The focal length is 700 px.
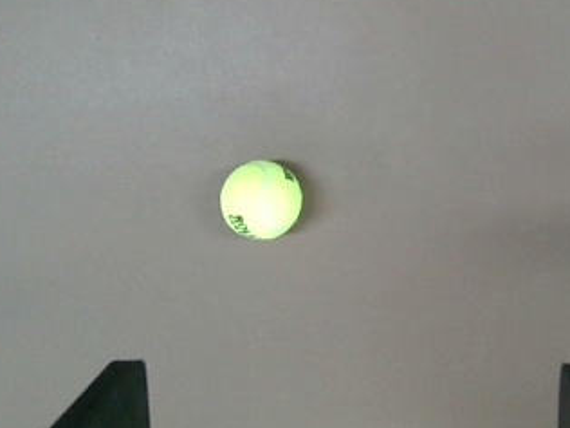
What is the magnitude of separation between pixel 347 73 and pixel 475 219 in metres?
0.175

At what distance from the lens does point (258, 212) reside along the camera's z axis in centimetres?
59.5

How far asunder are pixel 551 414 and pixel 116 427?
0.583 metres

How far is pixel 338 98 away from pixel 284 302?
7.68 inches

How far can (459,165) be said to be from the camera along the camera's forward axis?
612 mm

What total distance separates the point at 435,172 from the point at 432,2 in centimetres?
15.1

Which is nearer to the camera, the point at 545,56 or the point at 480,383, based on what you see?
the point at 545,56

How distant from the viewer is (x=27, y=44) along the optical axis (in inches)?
26.26

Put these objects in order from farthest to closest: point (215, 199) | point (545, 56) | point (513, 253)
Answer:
point (215, 199)
point (513, 253)
point (545, 56)

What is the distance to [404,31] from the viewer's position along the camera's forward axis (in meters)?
0.599

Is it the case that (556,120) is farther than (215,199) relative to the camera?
No

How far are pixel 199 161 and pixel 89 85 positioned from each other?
122 mm

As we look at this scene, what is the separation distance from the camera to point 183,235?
673 mm

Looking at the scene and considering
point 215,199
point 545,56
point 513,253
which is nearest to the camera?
point 545,56

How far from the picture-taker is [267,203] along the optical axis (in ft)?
1.951

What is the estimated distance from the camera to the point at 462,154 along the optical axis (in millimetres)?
609

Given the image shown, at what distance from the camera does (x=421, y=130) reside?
61.3 cm

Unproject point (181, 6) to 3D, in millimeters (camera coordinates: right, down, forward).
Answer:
(-92, -187, 633)

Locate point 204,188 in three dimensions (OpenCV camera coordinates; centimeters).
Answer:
(-7.1, -2.4, 66.0)

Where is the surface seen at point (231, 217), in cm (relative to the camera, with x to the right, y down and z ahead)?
(-4.3, 0.2, 60.4)

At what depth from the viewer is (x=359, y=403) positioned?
671mm

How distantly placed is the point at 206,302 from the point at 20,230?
0.612 ft
